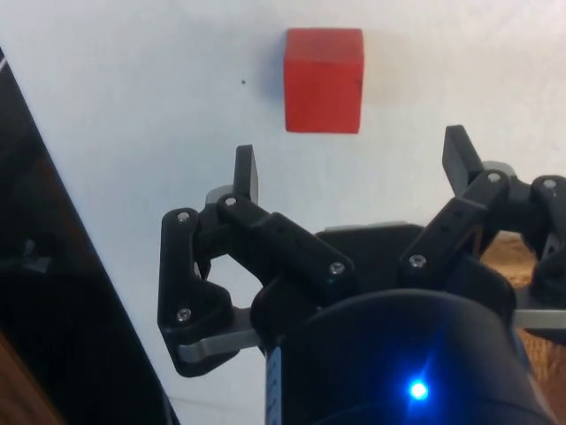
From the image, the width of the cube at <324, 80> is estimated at 5 cm.
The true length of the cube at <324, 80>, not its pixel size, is 7 cm.
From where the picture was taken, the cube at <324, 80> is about 32 cm away.
